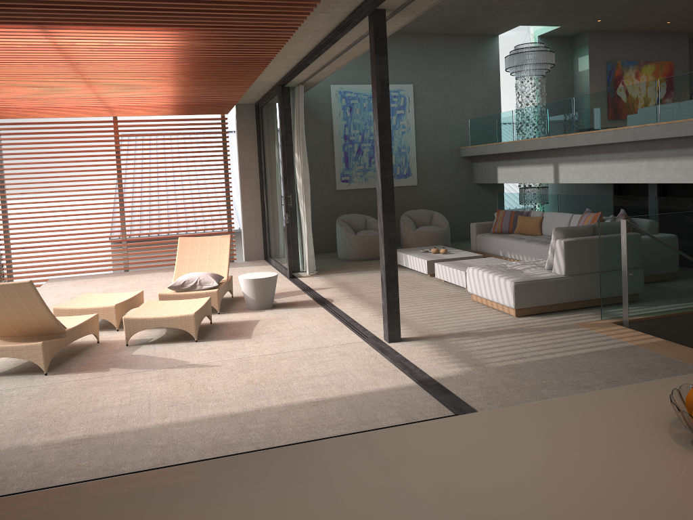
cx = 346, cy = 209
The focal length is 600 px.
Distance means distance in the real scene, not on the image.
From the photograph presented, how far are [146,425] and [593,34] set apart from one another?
479 inches

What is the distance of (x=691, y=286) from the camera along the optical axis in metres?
6.07

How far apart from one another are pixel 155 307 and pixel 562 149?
684 cm

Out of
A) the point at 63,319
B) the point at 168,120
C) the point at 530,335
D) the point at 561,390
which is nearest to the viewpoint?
the point at 561,390

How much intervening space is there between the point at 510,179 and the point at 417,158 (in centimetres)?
197

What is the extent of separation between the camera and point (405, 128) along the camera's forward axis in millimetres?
12129

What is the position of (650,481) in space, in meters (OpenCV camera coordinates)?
(0.59, 0.53, 1.17)

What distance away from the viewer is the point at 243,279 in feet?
23.1

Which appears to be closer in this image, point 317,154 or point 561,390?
point 561,390

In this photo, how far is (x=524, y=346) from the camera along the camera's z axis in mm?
5066

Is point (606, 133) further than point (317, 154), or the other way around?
point (317, 154)

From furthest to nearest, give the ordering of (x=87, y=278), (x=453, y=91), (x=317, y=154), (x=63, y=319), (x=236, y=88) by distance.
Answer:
1. (x=453, y=91)
2. (x=317, y=154)
3. (x=87, y=278)
4. (x=236, y=88)
5. (x=63, y=319)

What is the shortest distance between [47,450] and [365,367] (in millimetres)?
2296

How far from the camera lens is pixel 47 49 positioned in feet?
17.3

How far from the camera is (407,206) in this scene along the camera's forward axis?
1225cm

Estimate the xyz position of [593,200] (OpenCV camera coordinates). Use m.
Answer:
(4.08, -0.16, 9.85)

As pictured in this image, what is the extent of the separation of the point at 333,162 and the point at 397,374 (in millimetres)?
7546

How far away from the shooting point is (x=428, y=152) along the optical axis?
40.4 feet

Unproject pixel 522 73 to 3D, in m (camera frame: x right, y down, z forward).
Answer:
(3.73, -2.89, 12.67)

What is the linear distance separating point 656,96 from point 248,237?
719cm

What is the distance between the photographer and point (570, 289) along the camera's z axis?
20.1 feet

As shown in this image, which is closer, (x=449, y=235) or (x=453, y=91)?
(x=449, y=235)

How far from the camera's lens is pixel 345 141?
11790 millimetres
